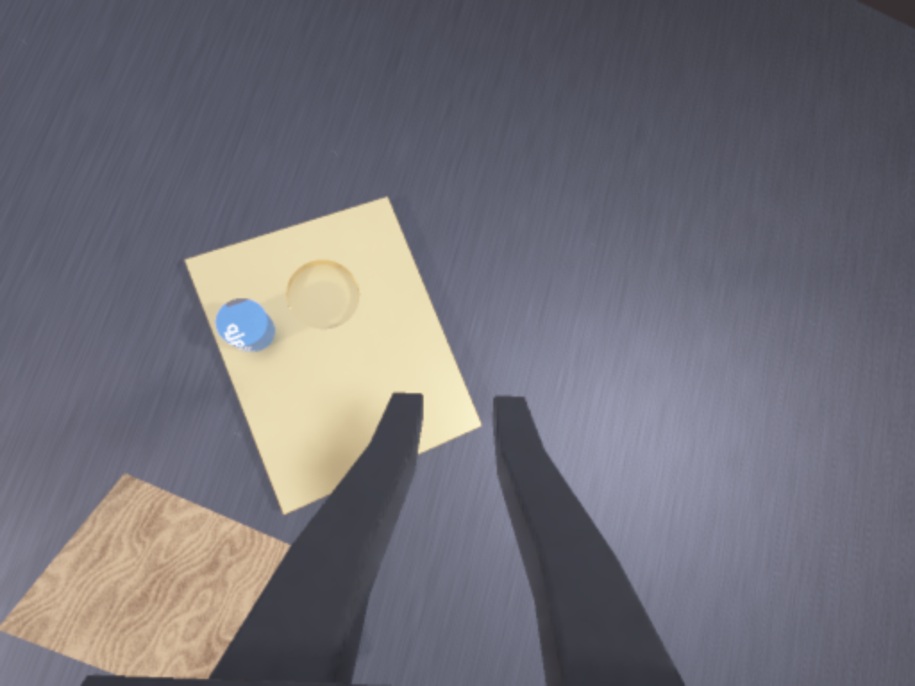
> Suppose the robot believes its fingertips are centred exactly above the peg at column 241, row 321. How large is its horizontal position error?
105 mm
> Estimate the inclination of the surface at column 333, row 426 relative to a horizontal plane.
0°
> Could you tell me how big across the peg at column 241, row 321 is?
27 mm
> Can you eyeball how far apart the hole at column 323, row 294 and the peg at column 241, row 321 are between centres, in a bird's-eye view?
49 mm
